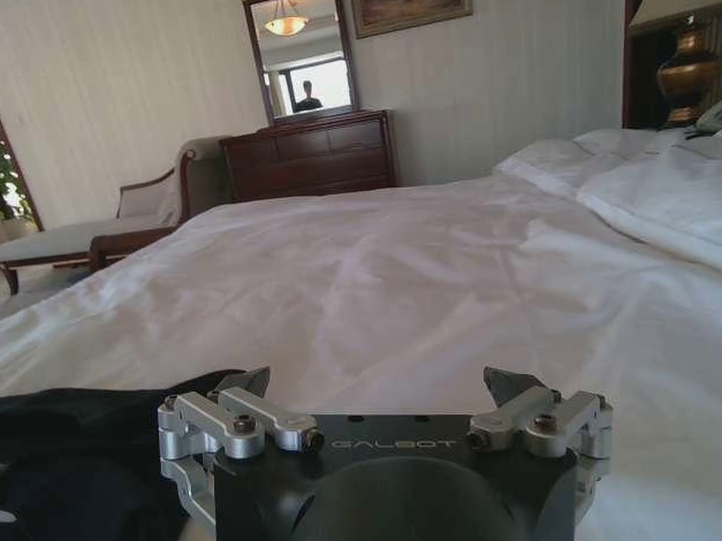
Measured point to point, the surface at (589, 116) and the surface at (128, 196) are 3.593 m apart.
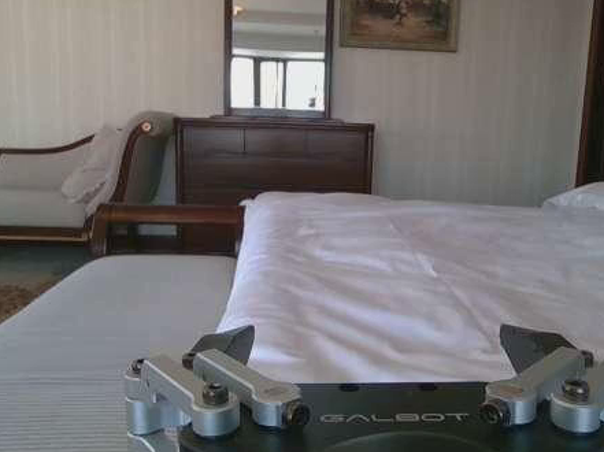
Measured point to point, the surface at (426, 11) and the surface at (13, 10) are 2.635 m apart.
